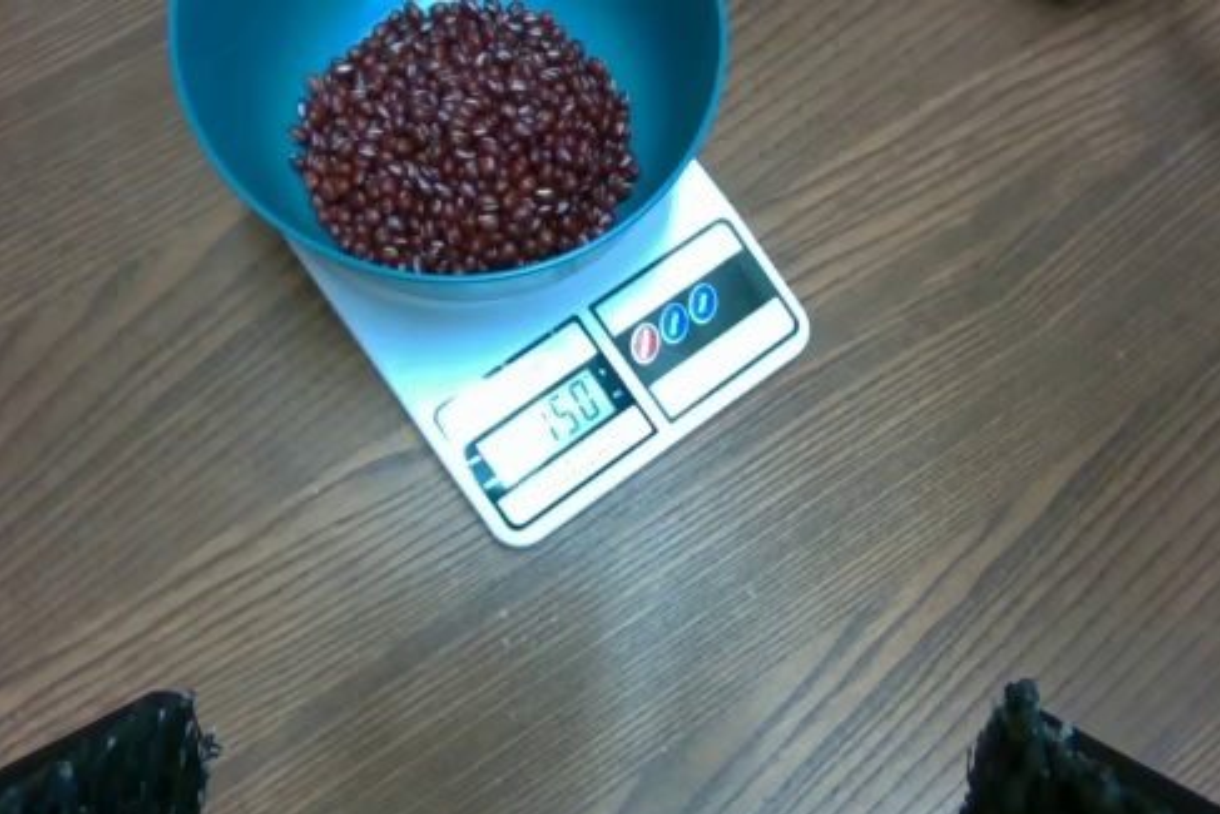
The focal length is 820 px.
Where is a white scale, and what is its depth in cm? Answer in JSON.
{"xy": [557, 379], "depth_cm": 31.2}
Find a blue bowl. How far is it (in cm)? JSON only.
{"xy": [251, 46], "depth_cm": 27.0}
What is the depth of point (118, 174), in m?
0.335
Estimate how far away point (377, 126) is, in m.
0.287
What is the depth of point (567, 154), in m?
0.288
